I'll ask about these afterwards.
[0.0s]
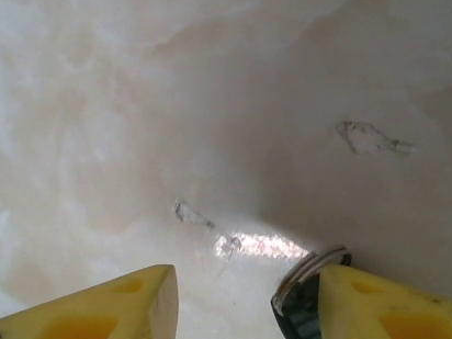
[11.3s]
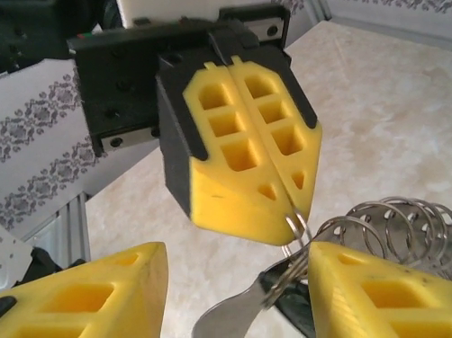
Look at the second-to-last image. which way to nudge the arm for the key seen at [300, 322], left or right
Right.
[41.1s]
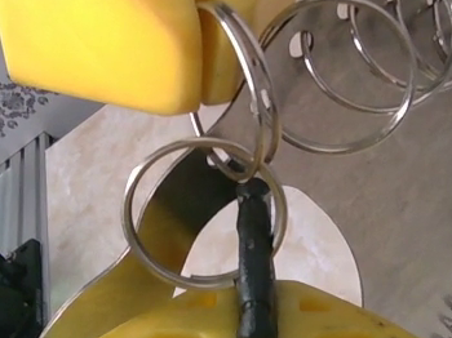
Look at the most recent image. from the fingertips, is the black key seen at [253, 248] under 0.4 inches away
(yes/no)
No.
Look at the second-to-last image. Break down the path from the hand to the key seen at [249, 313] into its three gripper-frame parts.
0.2 inches right, 1.6 inches down and 0.5 inches forward.
